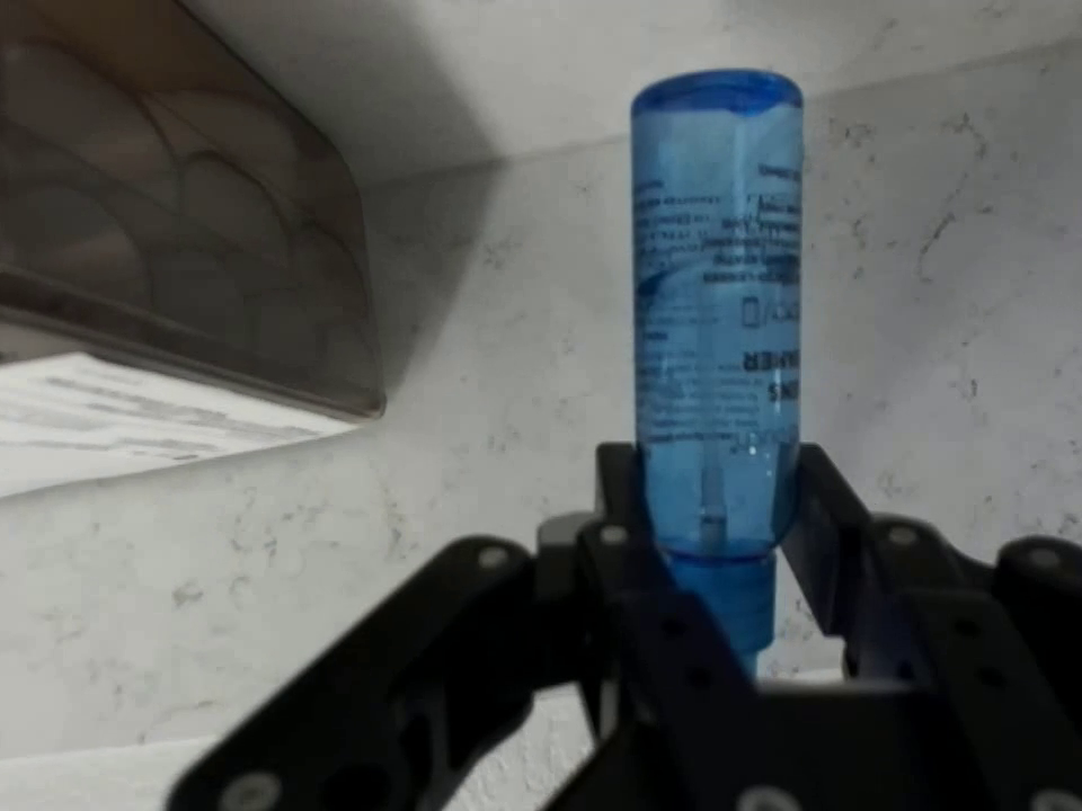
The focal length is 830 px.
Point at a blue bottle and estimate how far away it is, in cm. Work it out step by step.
Location: (716, 315)
Edges: (635, 372), (799, 372)
Size in pixels = 799 - 635 = 164 px
True size: about 3.0 cm
Distance from the camera = focal length * true size / size in pixels = 830 * 3.0 / 164 = 15.2 cm
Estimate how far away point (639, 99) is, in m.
0.151
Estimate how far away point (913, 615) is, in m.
0.099
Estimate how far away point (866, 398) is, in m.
0.222
